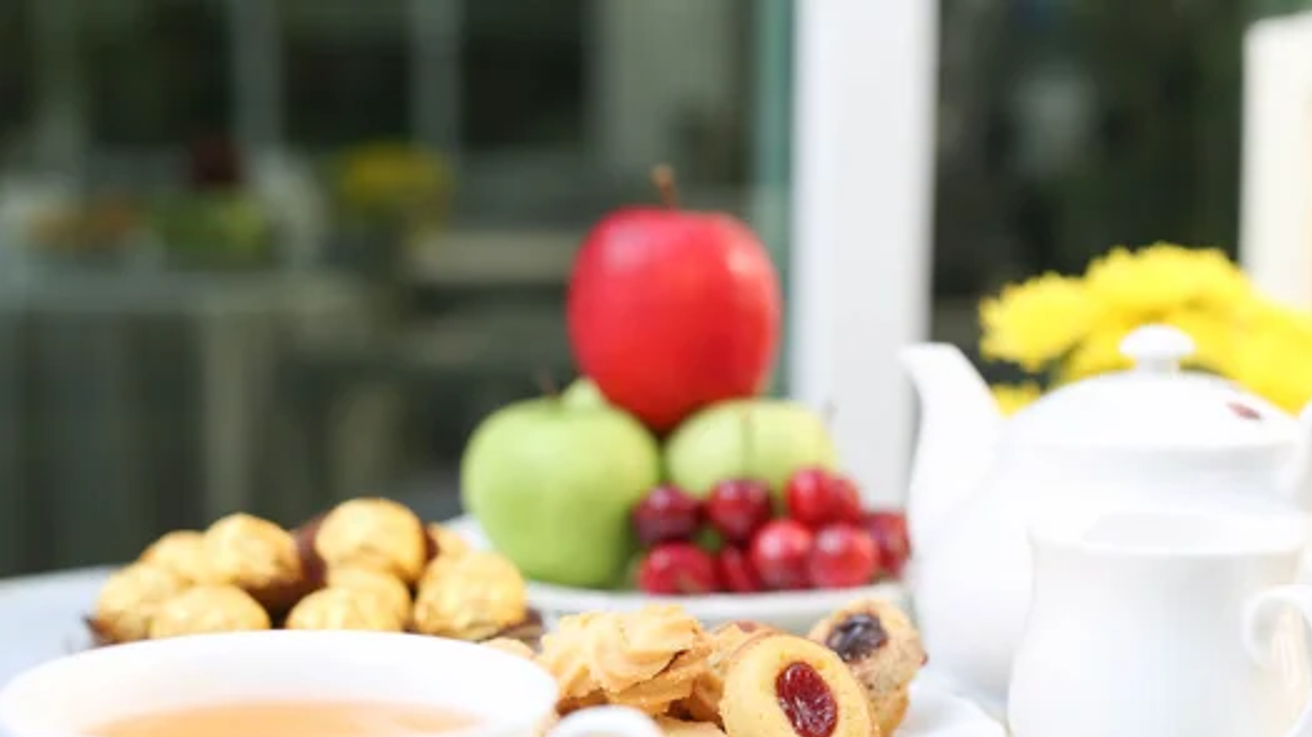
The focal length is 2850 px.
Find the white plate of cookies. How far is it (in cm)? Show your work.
Location: (758, 730)
Endpoints: (558, 710), (1003, 725)
Apparent span = √((1003 − 558)² + (725 − 710)²) = 445 px
Real span ≈ 13.0 cm
Distance = focal length × real span / apparent span = 2850 × 13.0 / 445 = 83.3 cm
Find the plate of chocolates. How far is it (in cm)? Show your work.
Location: (316, 583)
Endpoints: (106, 583), (521, 578)
Apparent span = √((521 − 106)² + (583 − 578)²) = 415 px
Real span ≈ 14.2 cm
Distance = focal length × real span / apparent span = 2850 × 14.2 / 415 = 97.5 cm
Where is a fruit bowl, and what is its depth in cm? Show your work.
Location: (700, 608)
Endpoints: (451, 523), (905, 608)
Apparent span = √((905 − 451)² + (608 − 523)²) = 462 px
Real span ≈ 17.7 cm
Distance = focal length × real span / apparent span = 2850 × 17.7 / 462 = 109.2 cm
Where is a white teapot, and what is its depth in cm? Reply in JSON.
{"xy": [1158, 470], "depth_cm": 89.1}
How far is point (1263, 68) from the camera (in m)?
1.334
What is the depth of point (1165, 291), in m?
1.063
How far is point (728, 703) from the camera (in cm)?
83.0
